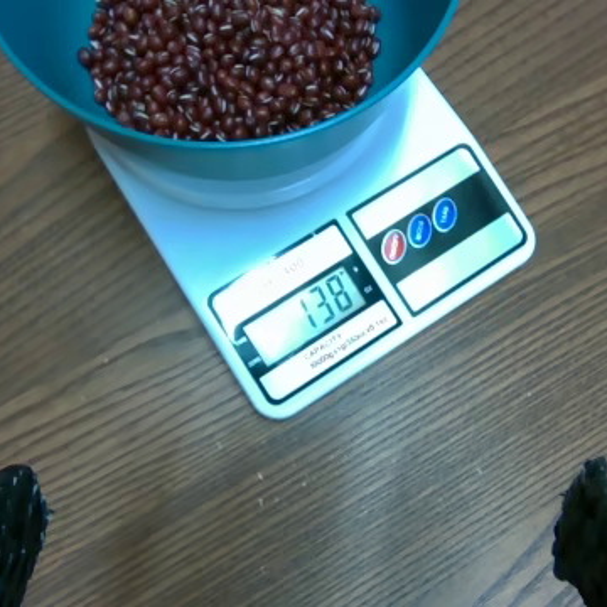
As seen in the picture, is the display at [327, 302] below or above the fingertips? above
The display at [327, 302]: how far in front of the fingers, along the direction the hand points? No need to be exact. 15 cm
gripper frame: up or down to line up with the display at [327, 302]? down
